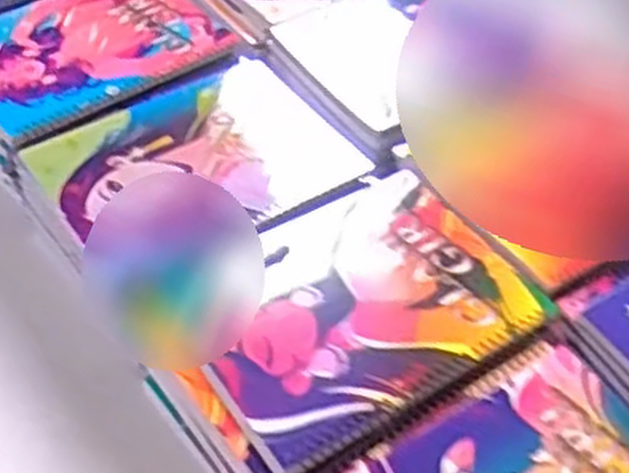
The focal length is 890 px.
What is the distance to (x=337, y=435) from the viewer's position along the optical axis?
0.48 m

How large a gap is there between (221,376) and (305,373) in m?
0.05

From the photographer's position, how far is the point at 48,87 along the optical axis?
0.65m

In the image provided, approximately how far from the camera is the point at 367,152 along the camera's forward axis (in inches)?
24.98

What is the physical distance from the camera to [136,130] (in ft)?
2.06

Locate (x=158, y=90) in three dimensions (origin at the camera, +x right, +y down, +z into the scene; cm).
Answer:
(-11.5, -10.8, 65.3)

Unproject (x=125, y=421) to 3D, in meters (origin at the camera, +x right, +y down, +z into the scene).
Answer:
(-0.128, 0.125, 0.605)

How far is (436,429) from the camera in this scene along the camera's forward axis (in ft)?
1.59

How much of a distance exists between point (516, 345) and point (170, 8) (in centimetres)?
39.4

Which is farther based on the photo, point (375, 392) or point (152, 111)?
point (152, 111)

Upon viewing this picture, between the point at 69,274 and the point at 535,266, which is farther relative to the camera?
the point at 69,274

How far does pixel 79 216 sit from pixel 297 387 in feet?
0.63

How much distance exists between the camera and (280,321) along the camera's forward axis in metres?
0.52

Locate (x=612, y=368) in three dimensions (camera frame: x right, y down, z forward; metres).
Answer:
(0.170, 0.075, 0.518)

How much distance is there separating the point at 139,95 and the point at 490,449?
35.2 centimetres

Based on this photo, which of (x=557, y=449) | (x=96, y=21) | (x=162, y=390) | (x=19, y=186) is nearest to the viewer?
(x=557, y=449)

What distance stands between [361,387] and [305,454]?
52 millimetres

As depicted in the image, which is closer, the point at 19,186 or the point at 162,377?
the point at 162,377

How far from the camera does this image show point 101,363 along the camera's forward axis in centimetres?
62.2

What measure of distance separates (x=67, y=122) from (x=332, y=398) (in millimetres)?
284

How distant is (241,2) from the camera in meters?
0.74

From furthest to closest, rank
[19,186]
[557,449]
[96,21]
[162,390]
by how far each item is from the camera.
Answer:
[96,21] → [19,186] → [162,390] → [557,449]

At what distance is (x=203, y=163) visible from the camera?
606 mm
